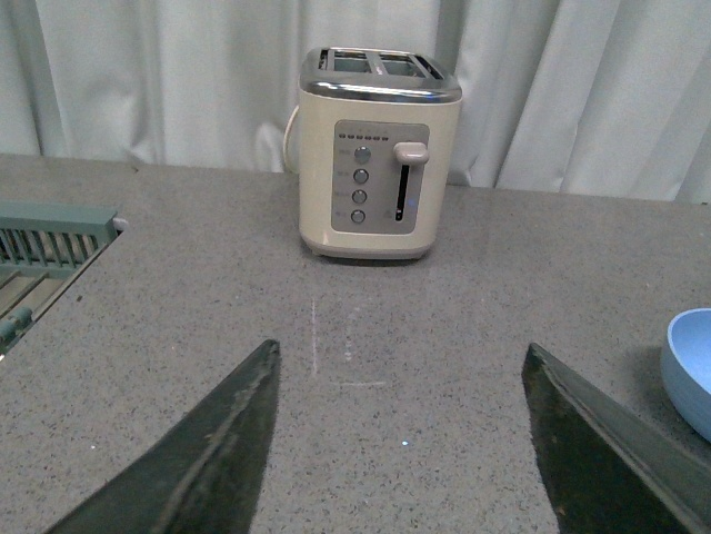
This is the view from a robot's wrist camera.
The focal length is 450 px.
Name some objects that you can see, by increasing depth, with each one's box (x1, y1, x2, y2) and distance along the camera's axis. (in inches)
1. blue bowl: [661, 308, 711, 442], 14.4 in
2. cream toaster: [299, 48, 461, 259], 15.6 in
3. green dish rack: [0, 201, 118, 354], 22.6 in
4. white curtain: [0, 0, 711, 202], 24.5 in

